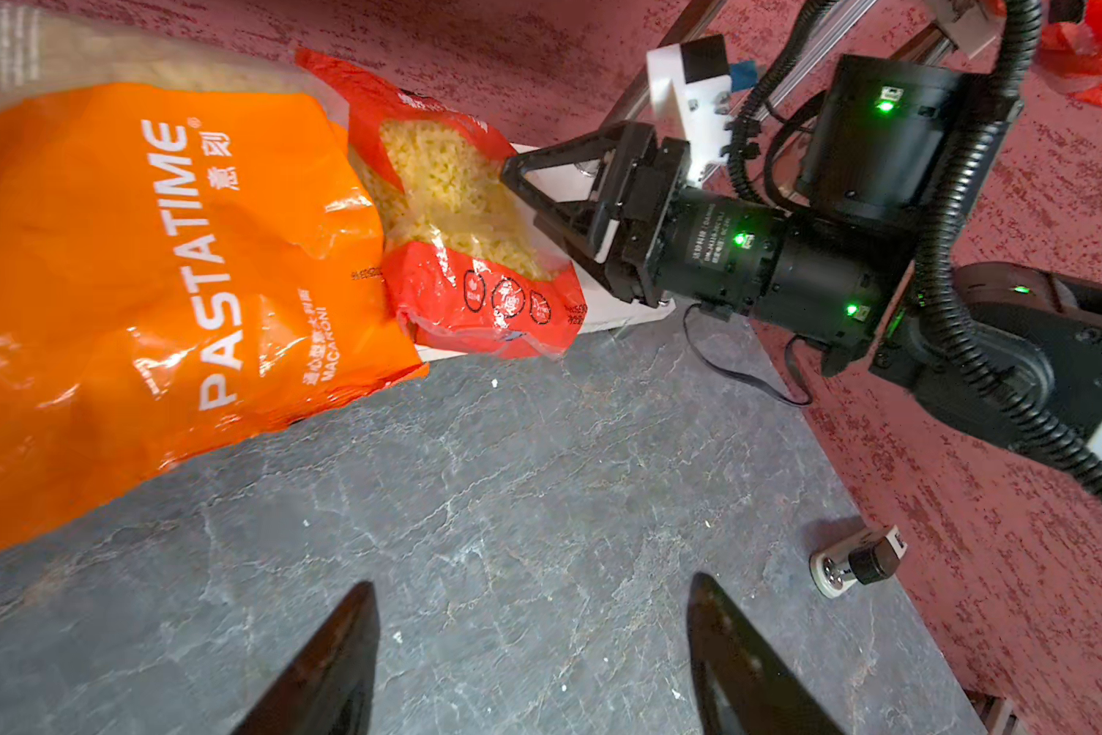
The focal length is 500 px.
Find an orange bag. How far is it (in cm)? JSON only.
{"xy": [179, 316], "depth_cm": 18.5}
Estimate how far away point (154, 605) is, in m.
0.23
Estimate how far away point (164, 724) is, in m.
0.22
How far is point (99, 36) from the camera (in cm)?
23.2
